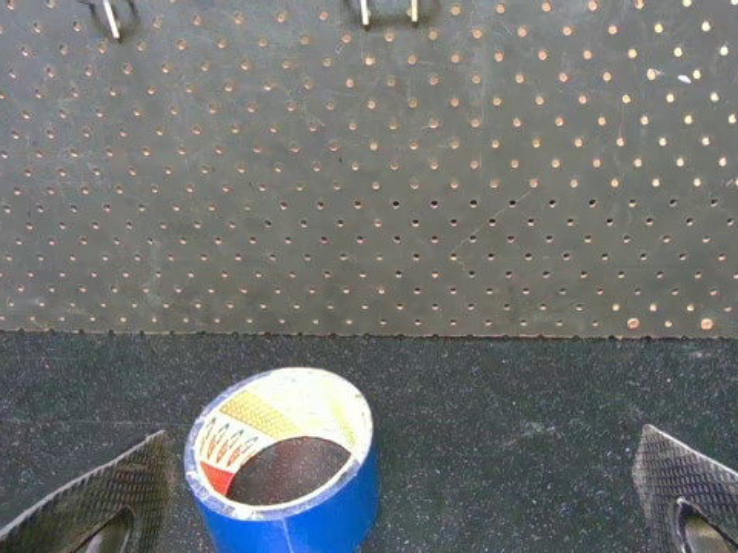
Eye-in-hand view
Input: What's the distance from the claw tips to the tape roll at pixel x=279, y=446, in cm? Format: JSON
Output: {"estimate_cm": 21.9}
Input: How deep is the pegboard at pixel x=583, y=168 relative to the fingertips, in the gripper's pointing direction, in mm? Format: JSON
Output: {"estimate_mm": 242}
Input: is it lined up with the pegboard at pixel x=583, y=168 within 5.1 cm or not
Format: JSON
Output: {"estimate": false}
